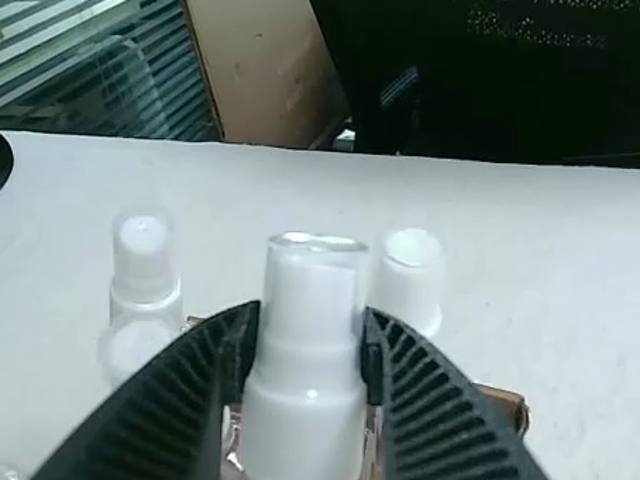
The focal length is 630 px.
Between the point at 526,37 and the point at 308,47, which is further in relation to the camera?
the point at 308,47

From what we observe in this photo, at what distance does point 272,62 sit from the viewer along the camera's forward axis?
124.4 centimetres

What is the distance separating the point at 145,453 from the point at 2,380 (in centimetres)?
33.4

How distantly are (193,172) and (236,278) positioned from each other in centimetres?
17.7

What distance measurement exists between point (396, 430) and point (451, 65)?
0.49 m

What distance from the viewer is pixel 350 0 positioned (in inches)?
21.67

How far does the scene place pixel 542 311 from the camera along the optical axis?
0.35 meters

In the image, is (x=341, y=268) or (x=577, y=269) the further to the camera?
(x=577, y=269)

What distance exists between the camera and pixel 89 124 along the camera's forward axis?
105.2cm

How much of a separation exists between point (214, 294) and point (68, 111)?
722 millimetres

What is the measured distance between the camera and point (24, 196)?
22.86 inches

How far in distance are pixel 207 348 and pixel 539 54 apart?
0.46 m

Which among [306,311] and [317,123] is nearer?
[306,311]

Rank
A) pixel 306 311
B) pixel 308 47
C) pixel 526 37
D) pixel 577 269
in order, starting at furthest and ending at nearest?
pixel 308 47, pixel 526 37, pixel 577 269, pixel 306 311

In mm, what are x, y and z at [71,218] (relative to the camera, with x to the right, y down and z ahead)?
(-207, -17, 534)

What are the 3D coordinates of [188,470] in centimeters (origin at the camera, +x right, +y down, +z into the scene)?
(-1.9, 3.4, 9.3)

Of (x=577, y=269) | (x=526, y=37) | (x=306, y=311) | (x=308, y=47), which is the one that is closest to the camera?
(x=306, y=311)

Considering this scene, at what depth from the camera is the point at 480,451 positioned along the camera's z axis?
0.308 ft

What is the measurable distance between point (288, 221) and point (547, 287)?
19.4 cm

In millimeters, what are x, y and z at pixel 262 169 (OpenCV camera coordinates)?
(-50, -61, 553)

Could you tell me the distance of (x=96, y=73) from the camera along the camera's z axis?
3.439ft

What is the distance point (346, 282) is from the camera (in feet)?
0.43

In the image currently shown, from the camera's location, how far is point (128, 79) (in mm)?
1104
